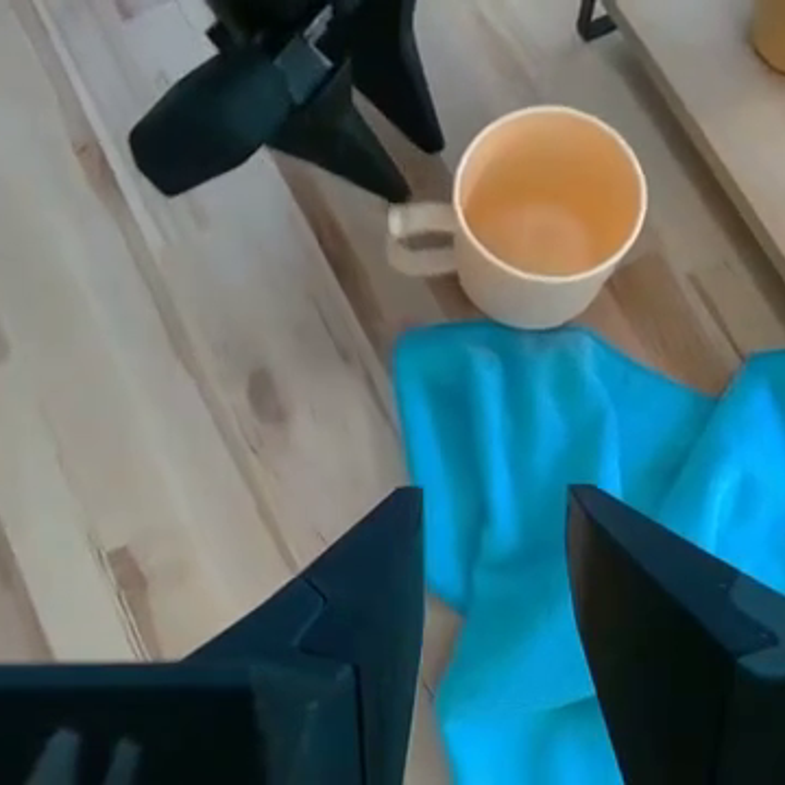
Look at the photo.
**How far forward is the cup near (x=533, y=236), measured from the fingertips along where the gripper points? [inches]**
12.1 inches

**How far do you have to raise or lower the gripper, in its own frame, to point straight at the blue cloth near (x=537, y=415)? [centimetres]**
Down: 8.9 centimetres

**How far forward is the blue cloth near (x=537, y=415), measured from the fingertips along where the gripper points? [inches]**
10.1 inches

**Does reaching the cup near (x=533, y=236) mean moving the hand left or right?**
Right

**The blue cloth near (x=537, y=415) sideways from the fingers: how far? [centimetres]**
Right: 4.3 centimetres

